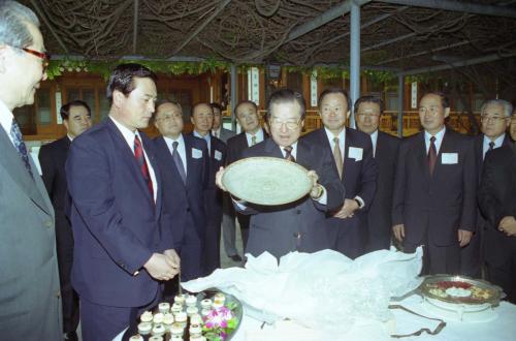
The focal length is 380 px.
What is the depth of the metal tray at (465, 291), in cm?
160.4
